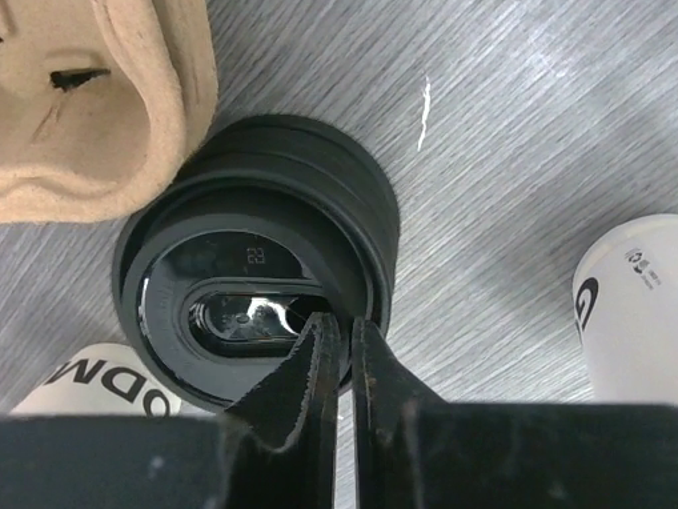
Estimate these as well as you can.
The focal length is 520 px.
1. I'd like to know how much farther pixel (506, 217) is than pixel (593, 375) from where the camera is.
[a] 1.8 cm
[b] 2.5 cm
[c] 3.6 cm
[d] 1.3 cm
[c] 3.6 cm
2. How long would a straight line from pixel (593, 375) to the cardboard cup tray at (61, 72) be?
[a] 43.2 cm
[b] 19.7 cm
[b] 19.7 cm
3. Give me the range from the camera to the worktop at (568, 99).
[a] 175.0 cm
[b] 17.8 cm
[c] 81.6 cm
[d] 38.1 cm
[b] 17.8 cm
